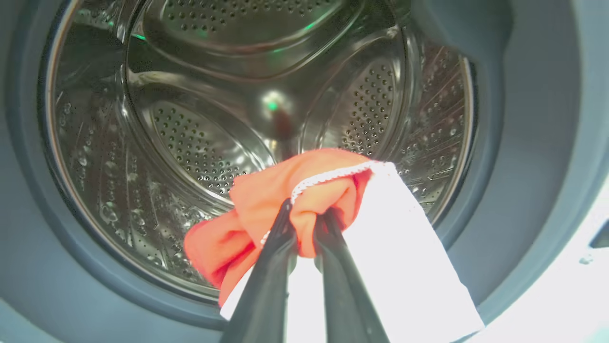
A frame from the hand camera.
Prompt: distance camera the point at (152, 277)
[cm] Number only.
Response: 22.3

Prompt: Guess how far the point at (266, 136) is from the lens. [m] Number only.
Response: 0.419

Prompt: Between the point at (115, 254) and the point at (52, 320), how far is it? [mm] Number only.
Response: 76

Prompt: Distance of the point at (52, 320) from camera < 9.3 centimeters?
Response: nope

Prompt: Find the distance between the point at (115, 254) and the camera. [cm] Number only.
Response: 20.1

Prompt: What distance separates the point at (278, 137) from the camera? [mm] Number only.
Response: 419

